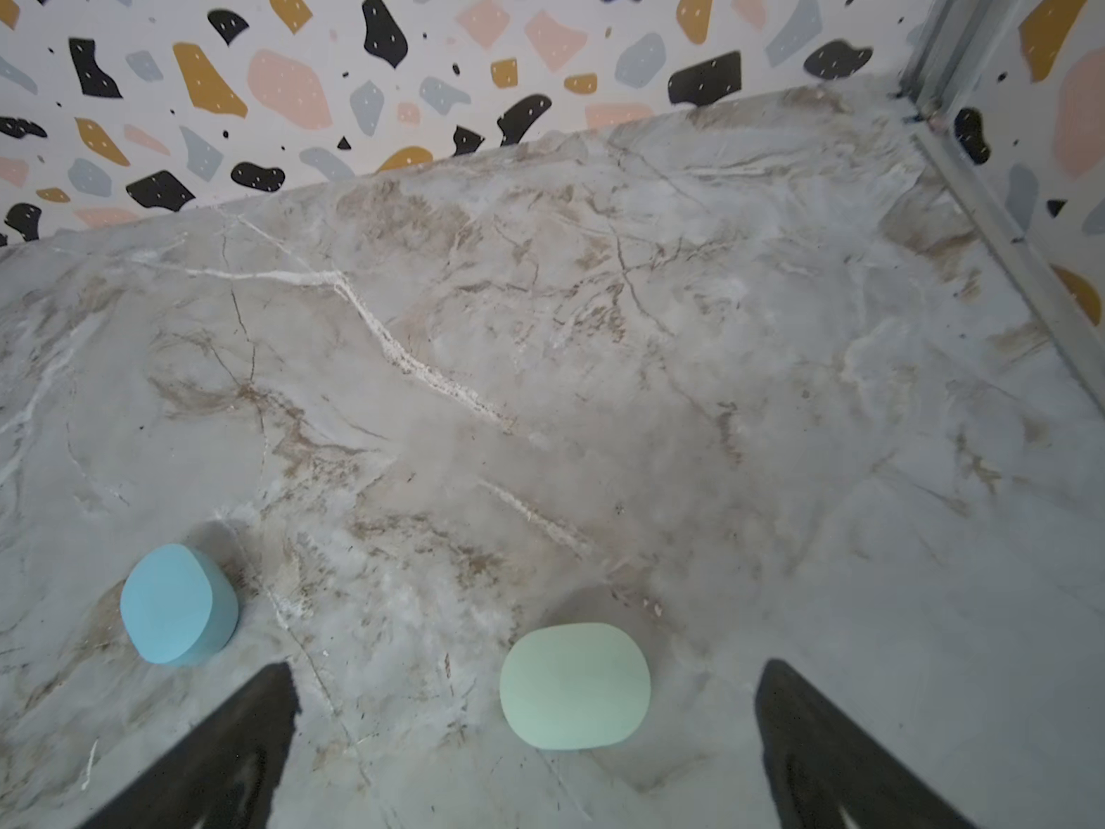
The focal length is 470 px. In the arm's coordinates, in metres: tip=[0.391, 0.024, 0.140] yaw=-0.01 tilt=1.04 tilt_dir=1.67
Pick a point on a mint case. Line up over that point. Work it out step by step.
Mint case: pixel (575, 685)
Going straight down, the gripper lands at: (578, 712)
Offset right in the picture ≈ 0.000 m
Offset up in the picture ≈ 0.009 m
Picture right, in the arm's axes = (cos(yaw), sin(yaw)) = (cos(-0.01), sin(-0.01)) = (1.000, -0.010)
Picture up, in the arm's axes = (-sin(yaw), cos(yaw)) = (0.010, 1.000)
Move = offset right × picture right + offset up × picture up = 0.000 × (1.000, -0.010) + 0.009 × (0.010, 1.000) = (0.000, 0.009) m
Target = tip + move = (0.391, 0.024) + (0.000, 0.009) = (0.391, 0.033) m
Distance to move = √(0.000² + 0.009²) = 0.009 m
Lined up before the move (within 0.02 m)? 0.009 < 0.02, so yes
